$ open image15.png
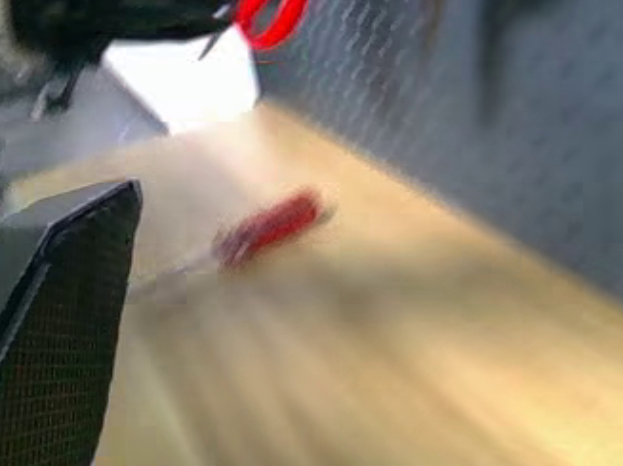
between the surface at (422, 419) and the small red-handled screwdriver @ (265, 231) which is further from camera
The small red-handled screwdriver @ (265, 231), by depth.

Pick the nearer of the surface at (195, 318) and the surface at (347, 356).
It's the surface at (347, 356).

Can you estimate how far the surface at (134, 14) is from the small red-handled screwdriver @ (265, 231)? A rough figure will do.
roughly 22 centimetres

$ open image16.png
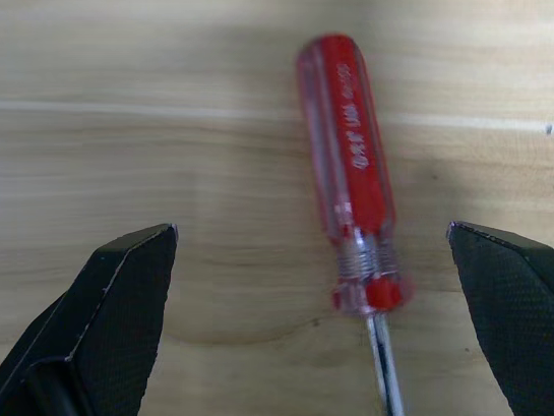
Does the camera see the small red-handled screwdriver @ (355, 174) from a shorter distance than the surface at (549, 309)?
Nope

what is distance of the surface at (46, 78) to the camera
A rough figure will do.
Somewhere near 14 centimetres.

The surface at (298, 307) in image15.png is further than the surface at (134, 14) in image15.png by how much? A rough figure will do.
Roughly 9 centimetres.

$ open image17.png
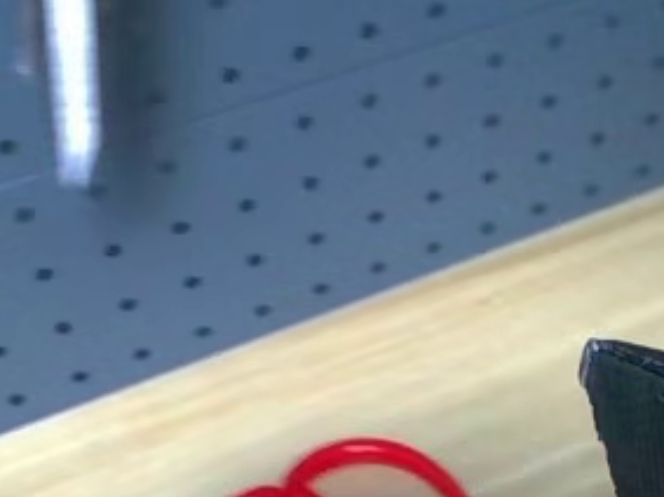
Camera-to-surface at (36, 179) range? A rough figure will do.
Its depth is about 28 centimetres.

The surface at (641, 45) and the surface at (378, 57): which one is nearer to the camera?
I'd say the surface at (378, 57).

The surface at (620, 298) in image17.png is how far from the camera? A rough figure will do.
The camera is 36 centimetres from the surface at (620, 298) in image17.png.

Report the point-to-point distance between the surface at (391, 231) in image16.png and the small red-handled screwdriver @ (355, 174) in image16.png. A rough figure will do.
The distance is about 2 centimetres.

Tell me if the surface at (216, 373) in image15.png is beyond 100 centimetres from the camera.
Nope

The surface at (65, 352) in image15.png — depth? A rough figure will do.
I'd say 8 centimetres.

